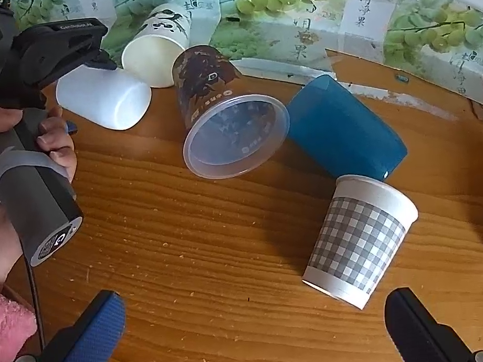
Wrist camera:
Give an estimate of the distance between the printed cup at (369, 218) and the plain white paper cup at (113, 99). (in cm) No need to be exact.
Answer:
24 centimeters
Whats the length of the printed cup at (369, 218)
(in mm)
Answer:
86 millimeters
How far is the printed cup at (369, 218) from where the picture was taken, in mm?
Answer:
213 millimeters
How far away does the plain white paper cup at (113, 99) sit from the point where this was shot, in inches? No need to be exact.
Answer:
10 inches
